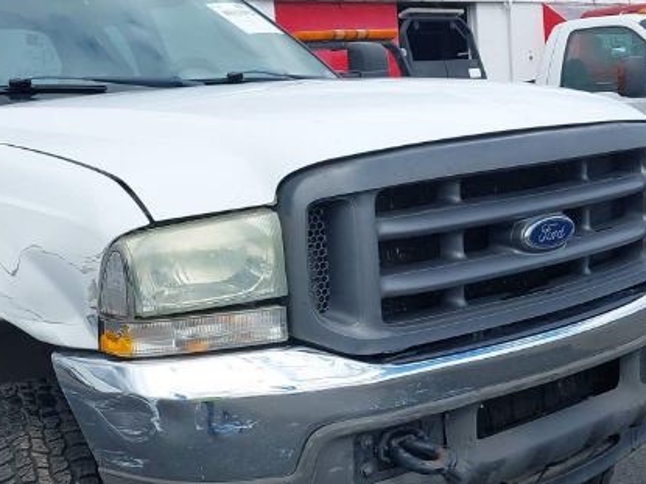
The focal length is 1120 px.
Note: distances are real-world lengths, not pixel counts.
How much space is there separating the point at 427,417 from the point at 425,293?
273mm

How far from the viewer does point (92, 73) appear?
3.51 meters

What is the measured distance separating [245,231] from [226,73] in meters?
1.53

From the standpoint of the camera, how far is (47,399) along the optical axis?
2605mm

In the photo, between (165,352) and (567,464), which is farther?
(567,464)

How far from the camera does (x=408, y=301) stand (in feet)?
8.17

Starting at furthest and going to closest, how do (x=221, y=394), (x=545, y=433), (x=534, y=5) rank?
1. (x=534, y=5)
2. (x=545, y=433)
3. (x=221, y=394)

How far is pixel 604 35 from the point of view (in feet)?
29.4

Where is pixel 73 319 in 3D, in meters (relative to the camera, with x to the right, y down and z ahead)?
(-0.53, 0.16, 2.32)

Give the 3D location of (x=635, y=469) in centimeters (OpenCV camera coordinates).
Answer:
(117, 86, 432)

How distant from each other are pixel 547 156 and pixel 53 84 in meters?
1.48

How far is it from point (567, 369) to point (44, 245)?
1229 millimetres

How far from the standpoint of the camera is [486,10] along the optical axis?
26.8m

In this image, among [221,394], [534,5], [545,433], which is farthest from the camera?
[534,5]

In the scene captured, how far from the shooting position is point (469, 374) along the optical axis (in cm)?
243

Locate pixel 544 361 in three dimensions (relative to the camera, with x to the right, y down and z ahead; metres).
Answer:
(0.50, 0.27, 2.59)

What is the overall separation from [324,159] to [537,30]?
26.6 metres

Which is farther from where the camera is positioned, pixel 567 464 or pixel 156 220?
pixel 567 464

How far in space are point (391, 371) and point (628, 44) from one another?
23.1 feet

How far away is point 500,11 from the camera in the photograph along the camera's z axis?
1068 inches

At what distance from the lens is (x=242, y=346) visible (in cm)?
229

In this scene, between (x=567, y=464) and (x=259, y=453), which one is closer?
(x=259, y=453)

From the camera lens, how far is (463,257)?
8.38 feet
